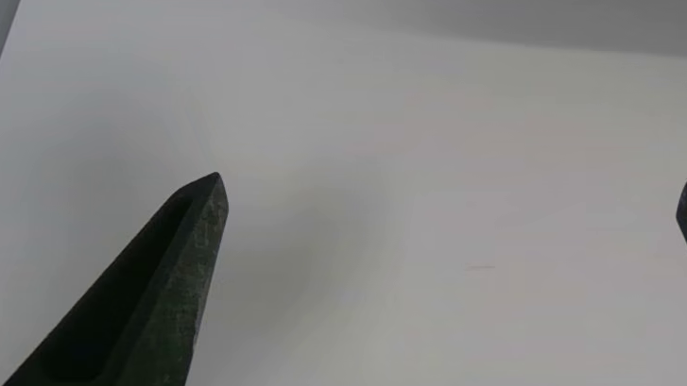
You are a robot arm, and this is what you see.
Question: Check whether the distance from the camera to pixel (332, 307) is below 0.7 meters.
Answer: yes

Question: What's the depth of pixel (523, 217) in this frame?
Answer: That's 0.302 meters.

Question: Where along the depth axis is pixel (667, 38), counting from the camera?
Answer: Maybe 0.327 meters.

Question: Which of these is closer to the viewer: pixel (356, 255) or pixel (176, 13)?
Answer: Pixel (356, 255) is closer to the camera.

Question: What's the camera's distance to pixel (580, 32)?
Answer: Depth: 0.334 meters.

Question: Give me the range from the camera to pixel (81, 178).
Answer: That's 0.336 meters.

